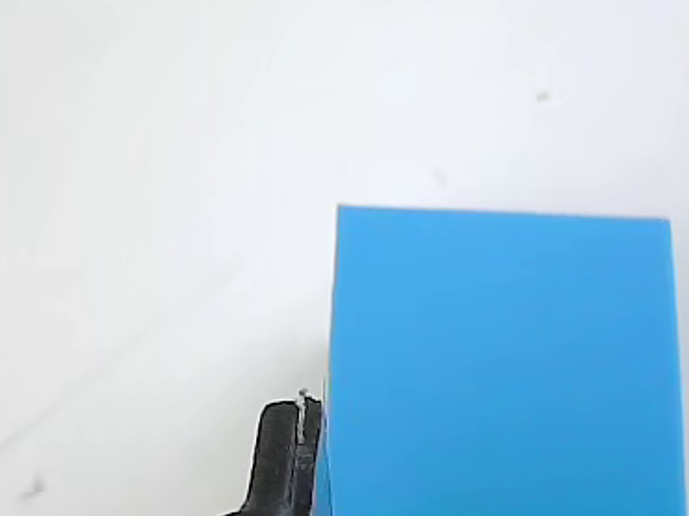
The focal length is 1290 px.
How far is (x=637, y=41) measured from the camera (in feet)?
0.801

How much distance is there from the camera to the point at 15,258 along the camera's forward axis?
9.05 inches

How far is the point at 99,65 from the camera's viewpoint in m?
0.247

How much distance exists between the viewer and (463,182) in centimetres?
23.2

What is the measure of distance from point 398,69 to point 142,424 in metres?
0.084

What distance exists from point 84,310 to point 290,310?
37 millimetres

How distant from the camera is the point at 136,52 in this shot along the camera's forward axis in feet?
0.815

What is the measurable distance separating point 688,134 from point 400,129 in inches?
2.13

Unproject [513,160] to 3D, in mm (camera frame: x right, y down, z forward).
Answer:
(31, -18, 234)

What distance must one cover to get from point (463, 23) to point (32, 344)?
0.103m

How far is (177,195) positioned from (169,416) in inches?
1.68

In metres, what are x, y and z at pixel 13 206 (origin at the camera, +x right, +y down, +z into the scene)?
(-0.063, -0.009, 0.235)

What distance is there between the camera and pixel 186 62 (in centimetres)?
24.7

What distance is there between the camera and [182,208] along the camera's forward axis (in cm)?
23.3

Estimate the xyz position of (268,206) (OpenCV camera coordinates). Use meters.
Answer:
(-0.014, -0.009, 0.232)

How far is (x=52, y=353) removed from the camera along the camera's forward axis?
0.221 meters

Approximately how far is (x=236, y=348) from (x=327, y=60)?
0.061 m

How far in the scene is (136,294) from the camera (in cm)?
22.6
